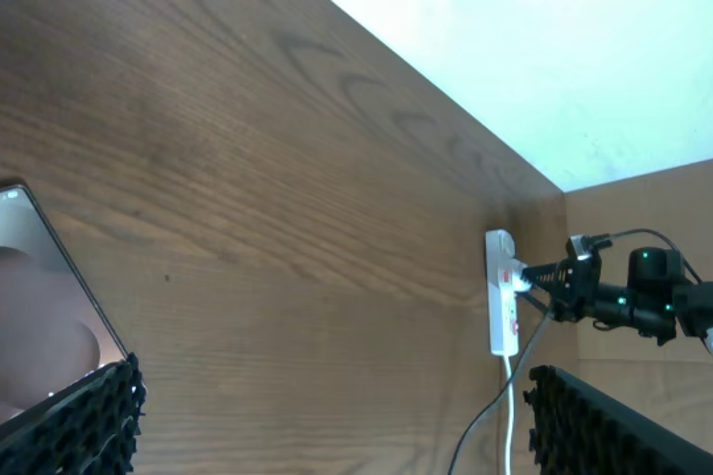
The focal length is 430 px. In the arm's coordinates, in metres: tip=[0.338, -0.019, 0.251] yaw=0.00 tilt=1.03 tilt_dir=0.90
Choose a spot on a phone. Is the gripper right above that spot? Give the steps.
Phone: pixel (20, 335)
Spot straight below the gripper: (50, 367)
Gap right in the image ≈ -0.019 m
Gap up in the image ≈ 0.018 m
Image right, in the arm's axes = (cos(yaw), sin(yaw)) = (cos(0.00), sin(0.00)) = (1.000, 0.000)
Image up, in the arm's axes = (-sin(yaw), cos(yaw)) = (0.000, 1.000)
Move = gap right × image right + gap up × image up = -0.019 × (1.000, 0.000) + 0.018 × (0.000, 1.000) = (-0.019, 0.018) m
Target = tip + move = (0.338, -0.019) + (-0.019, 0.018) = (0.319, -0.001) m
Distance to move = √((-0.019)² + 0.018²) = 0.026 m
Lined up (within 0.02 m)? 0.026 ≥ 0.02, so no
